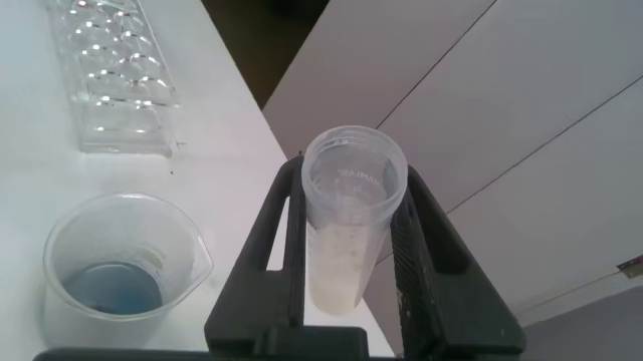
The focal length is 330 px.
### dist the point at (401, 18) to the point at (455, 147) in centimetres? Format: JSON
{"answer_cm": 43.7}

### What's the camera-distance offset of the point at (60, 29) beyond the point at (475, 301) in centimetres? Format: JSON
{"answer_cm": 30.7}

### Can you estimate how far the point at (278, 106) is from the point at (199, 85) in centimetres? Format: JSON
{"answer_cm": 86.8}

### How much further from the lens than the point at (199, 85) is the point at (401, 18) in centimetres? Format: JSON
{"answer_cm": 54.1}

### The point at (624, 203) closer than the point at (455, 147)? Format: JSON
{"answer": true}

